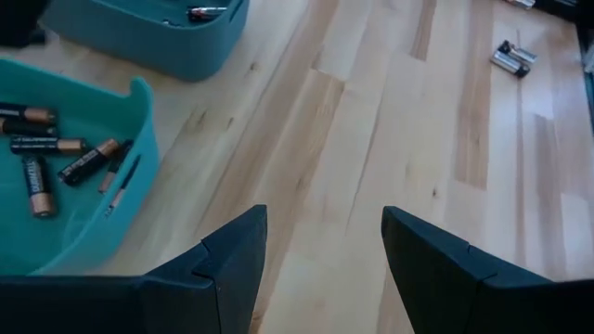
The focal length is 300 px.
**Question:** fingertips—the teal bin at <106, 111> distance?
A: 109.0 centimetres B: 10.4 centimetres C: 49.8 centimetres D: 22.8 centimetres
**Answer:** D

**Question:** what's the side-to-side gap from the fingers to the copper-topped battery at <33, 145>
A: 22.1 centimetres to the right B: 22.1 centimetres to the left
**Answer:** B

**Question:** Project the fingertip-to-copper-topped battery at <33, 145> vector onto the approach axis: how long is it?
A: 13.1 centimetres B: 9.3 centimetres C: 6.6 centimetres
**Answer:** A

